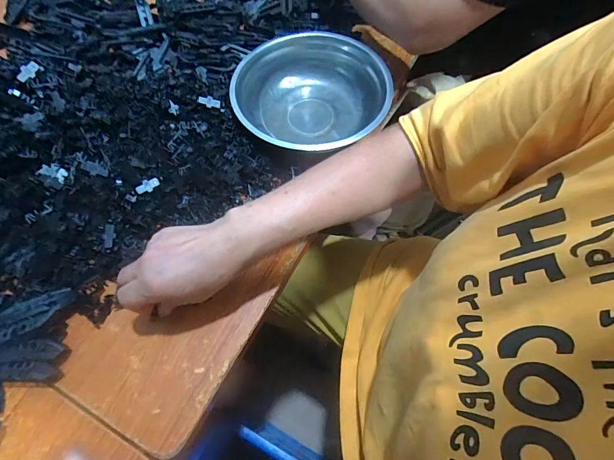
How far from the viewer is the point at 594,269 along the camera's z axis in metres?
0.197

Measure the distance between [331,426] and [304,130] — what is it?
0.709 metres

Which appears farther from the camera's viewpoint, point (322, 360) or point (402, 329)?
point (322, 360)

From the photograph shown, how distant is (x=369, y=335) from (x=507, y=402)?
0.267m

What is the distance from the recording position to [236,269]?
0.341 meters

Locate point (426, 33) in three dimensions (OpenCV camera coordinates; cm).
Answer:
(14.3, -23.5, 44.0)

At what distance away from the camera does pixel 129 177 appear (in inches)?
16.67

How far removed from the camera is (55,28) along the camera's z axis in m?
0.577

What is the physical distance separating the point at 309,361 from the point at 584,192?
2.580ft

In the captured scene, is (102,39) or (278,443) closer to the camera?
(102,39)

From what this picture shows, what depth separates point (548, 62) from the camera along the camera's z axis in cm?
25.5

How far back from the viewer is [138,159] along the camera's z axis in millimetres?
433

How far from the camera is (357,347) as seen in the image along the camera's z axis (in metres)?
0.487

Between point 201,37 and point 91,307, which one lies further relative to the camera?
point 201,37

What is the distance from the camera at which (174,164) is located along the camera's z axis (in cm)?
43.9

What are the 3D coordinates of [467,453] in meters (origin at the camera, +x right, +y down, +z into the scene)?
(0.103, 0.143, 0.235)

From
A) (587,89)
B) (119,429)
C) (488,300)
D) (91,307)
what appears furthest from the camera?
(91,307)

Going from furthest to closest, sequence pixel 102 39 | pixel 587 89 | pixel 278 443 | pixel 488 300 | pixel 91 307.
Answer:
pixel 278 443
pixel 102 39
pixel 91 307
pixel 488 300
pixel 587 89

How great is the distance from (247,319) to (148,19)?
19.95 inches

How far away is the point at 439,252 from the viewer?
32.6 centimetres

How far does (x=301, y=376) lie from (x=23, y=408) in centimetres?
62.5

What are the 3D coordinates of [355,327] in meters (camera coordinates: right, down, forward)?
(0.064, 0.131, 0.493)

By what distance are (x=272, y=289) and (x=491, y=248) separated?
23.5 cm
